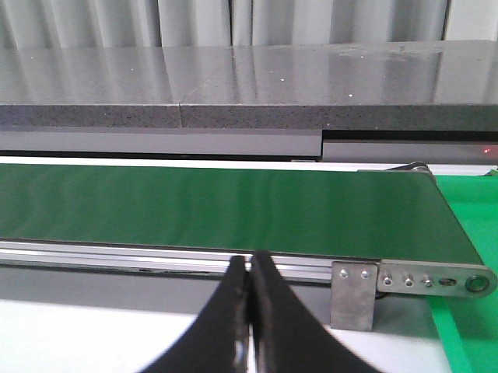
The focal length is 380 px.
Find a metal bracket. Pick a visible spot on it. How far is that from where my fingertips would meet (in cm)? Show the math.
Where the fingertips would meet: at (256, 282), depth ~ 11.7 cm
Metal bracket: at (353, 279), depth ~ 29.4 cm
Ahead = object depth - fingertip depth = 29.4 - 11.7 = 17.7 cm
Right of the fingertips ~ 7.9 cm
Down from the fingertips ~ 4.6 cm
Straight-line distance = sqrt(ahead**2 + right**2 + down**2) = sqrt(17.7**2 + 7.9**2 + 4.6**2) = 19.9 cm
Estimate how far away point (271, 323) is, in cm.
7.6
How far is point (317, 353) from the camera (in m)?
0.065
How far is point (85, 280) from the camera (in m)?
0.387
